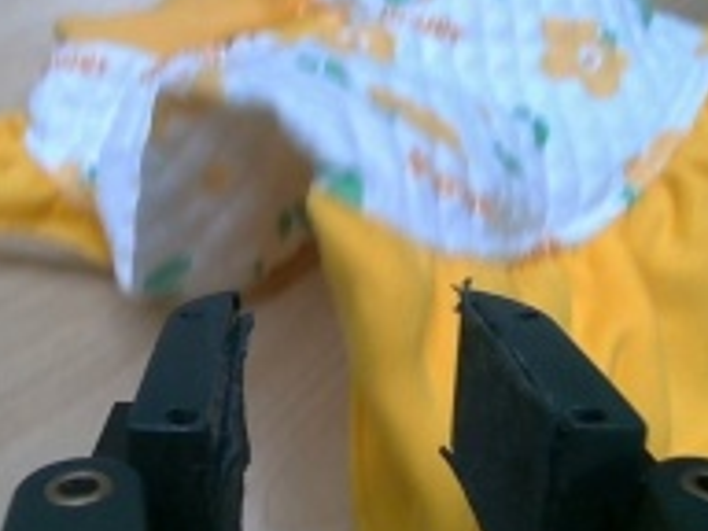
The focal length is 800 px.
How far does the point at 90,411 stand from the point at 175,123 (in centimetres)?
7.3

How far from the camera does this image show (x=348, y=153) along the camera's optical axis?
18.0cm

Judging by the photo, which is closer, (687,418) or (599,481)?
(599,481)

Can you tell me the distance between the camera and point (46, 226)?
21.7cm

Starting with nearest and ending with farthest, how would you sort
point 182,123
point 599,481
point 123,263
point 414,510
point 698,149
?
point 599,481 → point 414,510 → point 182,123 → point 123,263 → point 698,149

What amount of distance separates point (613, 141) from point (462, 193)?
63 millimetres

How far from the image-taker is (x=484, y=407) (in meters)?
0.09

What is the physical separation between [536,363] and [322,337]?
0.13 meters

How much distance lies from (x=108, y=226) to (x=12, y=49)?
0.10 m

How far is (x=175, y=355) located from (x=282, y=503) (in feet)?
0.35

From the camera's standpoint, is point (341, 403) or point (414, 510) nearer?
point (414, 510)

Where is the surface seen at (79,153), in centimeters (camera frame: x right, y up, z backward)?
(-7.9, 3.2, -22.3)

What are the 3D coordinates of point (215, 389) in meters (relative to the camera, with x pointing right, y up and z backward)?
(-0.014, -0.013, -0.081)

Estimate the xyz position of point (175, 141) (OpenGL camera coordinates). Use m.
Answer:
(-0.041, 0.028, -0.181)

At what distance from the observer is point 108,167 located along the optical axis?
0.22 metres

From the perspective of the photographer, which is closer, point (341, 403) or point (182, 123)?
point (182, 123)

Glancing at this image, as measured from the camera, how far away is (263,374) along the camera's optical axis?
20.4 centimetres

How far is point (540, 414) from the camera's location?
7.8 cm

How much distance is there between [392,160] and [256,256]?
0.149 feet

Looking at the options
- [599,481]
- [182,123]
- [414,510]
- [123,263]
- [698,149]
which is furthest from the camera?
[698,149]

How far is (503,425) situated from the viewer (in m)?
0.09

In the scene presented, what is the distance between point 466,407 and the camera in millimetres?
99

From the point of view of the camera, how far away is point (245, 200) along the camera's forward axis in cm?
19.4
